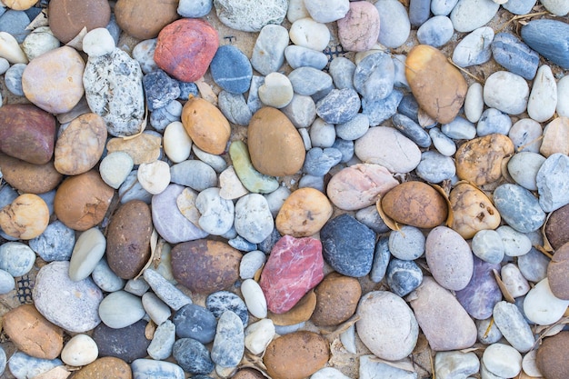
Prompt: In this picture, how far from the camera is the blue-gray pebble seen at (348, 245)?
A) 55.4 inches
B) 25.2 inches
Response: B

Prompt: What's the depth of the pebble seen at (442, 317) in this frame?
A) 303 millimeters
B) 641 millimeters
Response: B

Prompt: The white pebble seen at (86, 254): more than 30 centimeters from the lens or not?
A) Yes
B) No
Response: A

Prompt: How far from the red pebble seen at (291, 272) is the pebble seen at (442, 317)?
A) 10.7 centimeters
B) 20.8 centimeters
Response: A

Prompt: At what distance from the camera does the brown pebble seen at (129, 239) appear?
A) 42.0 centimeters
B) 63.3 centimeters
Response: B

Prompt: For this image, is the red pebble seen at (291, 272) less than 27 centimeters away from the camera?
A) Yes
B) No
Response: B

